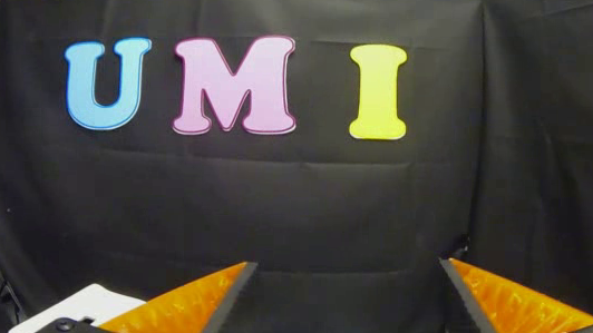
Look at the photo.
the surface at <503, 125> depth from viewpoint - 93.9 cm
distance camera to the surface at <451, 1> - 94.6 cm
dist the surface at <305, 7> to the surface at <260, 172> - 58.2 cm
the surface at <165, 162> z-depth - 106.0 cm
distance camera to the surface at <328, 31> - 98.5 cm
